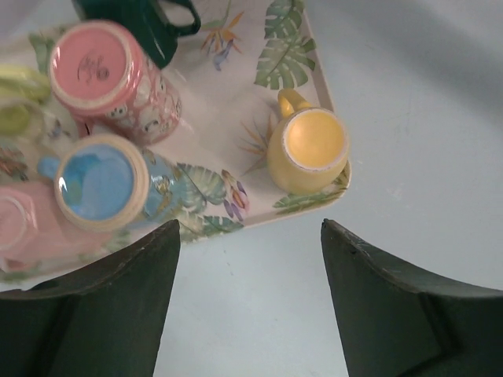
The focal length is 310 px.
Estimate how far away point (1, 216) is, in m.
0.26
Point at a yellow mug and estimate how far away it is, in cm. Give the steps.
Pixel: (308, 151)
Edges: (271, 137), (348, 152)
Size in the image = √((348 - 271)² + (152 - 137)²) = 78 px
Actual size ≈ 7.0 cm
Depth = focal length × actual size / size in the image = 310 × 7.0 / 78 = 27.8 cm
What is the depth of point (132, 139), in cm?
33.9
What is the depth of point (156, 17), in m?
0.32
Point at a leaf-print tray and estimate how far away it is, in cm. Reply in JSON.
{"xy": [252, 50], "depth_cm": 37.6}
